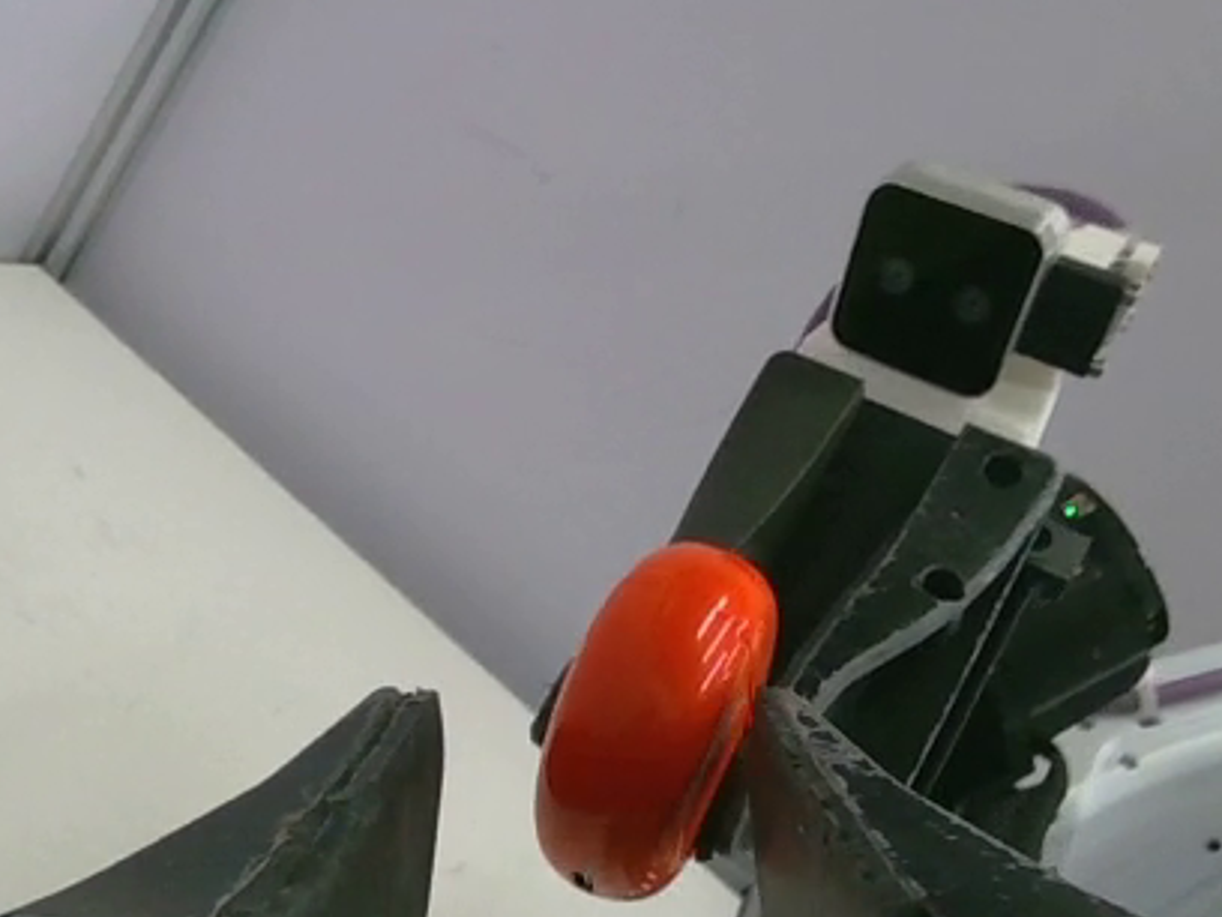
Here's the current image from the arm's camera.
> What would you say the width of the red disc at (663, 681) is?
23 millimetres.
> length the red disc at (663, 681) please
47 millimetres.
